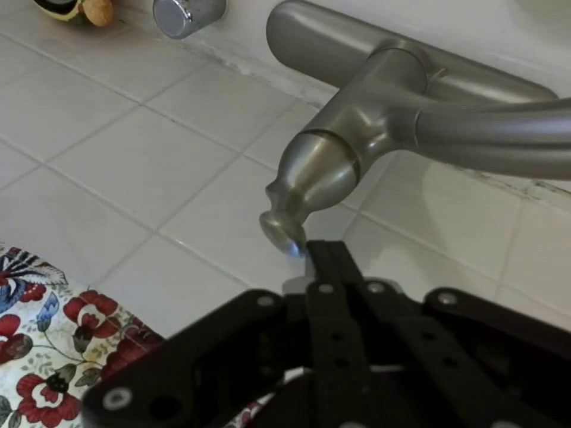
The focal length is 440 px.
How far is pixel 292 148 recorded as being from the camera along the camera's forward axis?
0.874 feet

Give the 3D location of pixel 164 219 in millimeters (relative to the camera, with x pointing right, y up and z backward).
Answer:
(-88, -4, -309)

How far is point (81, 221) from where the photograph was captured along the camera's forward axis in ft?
0.965

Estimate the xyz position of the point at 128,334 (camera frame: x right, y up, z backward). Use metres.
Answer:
(-0.064, -0.049, -0.171)

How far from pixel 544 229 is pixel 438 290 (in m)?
0.293

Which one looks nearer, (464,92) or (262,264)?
(262,264)

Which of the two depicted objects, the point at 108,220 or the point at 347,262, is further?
the point at 108,220

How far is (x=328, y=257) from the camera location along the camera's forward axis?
15.3 centimetres

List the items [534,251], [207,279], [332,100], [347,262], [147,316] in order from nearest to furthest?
1. [347,262]
2. [147,316]
3. [207,279]
4. [332,100]
5. [534,251]

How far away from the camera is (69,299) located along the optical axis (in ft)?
0.569

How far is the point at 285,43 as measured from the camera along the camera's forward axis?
0.409m

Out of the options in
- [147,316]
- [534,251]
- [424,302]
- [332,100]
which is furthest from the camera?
[534,251]

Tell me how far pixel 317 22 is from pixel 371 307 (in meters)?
0.329

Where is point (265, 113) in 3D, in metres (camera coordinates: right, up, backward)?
(-0.020, 0.097, -0.417)

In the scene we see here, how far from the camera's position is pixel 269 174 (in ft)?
1.182

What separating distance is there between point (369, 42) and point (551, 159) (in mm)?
227

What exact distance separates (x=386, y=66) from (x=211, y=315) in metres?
0.281

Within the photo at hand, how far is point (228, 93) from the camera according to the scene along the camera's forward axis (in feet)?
1.412

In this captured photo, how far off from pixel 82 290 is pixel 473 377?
0.152 meters

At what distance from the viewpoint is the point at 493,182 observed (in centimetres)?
40.3

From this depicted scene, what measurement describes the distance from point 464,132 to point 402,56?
0.527 ft

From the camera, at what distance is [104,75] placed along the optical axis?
0.415 meters

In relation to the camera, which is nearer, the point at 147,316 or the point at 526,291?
the point at 147,316
